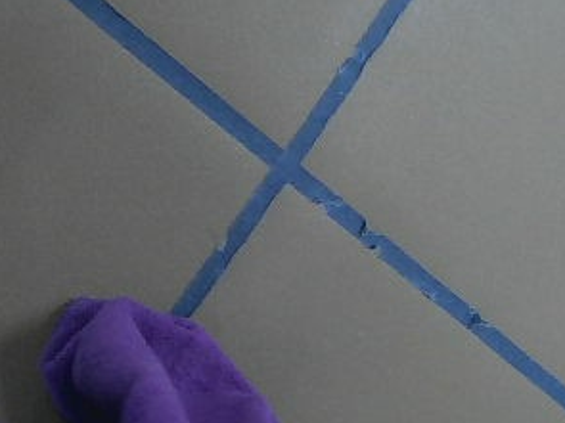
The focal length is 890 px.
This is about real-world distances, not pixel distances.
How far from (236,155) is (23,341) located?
118mm

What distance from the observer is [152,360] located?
32.6 centimetres

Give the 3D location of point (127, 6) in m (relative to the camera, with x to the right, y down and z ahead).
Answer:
(-0.063, -0.083, 0.366)

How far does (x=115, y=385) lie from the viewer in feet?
1.039

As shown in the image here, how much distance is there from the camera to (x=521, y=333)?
45.4cm

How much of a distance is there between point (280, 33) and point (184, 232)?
0.096m

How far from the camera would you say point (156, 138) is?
37.4 cm

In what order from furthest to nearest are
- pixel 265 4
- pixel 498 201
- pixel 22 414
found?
pixel 498 201 → pixel 265 4 → pixel 22 414

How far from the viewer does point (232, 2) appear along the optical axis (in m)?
0.383

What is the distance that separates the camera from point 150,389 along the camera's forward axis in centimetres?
30.5

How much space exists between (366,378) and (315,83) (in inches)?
5.54

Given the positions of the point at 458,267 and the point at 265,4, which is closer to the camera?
the point at 265,4

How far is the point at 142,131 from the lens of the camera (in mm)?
372

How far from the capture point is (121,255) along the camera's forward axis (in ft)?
1.221

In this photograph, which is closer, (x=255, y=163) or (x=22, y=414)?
(x=22, y=414)

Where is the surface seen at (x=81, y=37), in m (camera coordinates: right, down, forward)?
(-0.080, -0.069, 0.360)

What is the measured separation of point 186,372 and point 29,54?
0.140m

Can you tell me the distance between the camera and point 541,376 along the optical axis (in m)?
0.461

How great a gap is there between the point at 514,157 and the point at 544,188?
2.5 centimetres

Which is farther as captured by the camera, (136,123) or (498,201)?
(498,201)

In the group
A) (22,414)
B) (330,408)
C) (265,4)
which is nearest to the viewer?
(22,414)

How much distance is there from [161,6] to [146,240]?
0.318 ft

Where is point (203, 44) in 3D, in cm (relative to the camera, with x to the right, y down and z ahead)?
(-3.3, -7.0, 38.0)
